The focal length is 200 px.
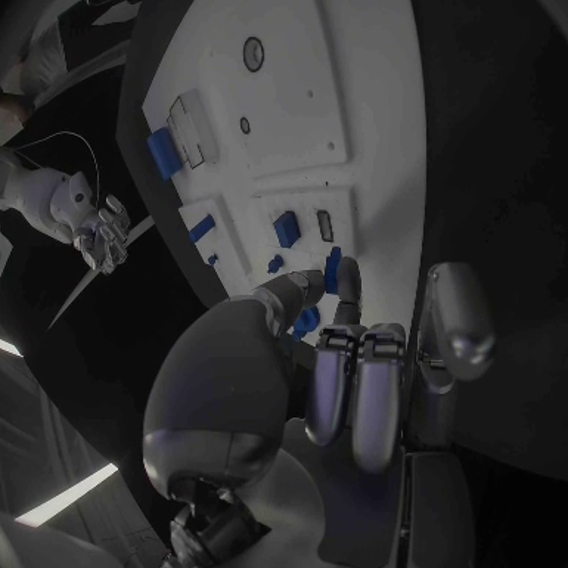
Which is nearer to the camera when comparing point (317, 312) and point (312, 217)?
point (312, 217)

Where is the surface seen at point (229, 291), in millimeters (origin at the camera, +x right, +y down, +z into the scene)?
(-117, 12, 424)

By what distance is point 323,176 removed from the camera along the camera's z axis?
148 mm

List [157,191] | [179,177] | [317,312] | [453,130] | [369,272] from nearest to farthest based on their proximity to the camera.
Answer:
[453,130]
[369,272]
[317,312]
[179,177]
[157,191]

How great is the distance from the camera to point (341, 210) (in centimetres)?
14.5

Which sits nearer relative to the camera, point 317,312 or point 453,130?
point 453,130

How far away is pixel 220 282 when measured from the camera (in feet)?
1.496

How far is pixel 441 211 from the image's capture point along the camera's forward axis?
0.101 meters

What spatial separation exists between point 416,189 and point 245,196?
17.7 centimetres

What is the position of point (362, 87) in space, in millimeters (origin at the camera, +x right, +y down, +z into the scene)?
(45, -98, 96)

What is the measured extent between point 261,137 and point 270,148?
11 millimetres

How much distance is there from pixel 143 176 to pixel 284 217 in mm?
521

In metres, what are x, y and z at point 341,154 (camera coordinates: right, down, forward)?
(0.037, -0.070, 0.121)

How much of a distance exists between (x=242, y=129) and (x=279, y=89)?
0.053 meters

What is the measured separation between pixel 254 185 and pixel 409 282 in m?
0.167

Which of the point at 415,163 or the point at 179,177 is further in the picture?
the point at 179,177

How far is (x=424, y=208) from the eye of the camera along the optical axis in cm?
10.9

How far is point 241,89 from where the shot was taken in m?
0.139

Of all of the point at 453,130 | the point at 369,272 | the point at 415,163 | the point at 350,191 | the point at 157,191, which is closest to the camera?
the point at 453,130

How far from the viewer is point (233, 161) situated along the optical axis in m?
0.205

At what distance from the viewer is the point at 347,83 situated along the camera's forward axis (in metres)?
0.100

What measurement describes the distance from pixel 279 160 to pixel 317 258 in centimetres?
8.5

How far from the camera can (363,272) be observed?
171 mm
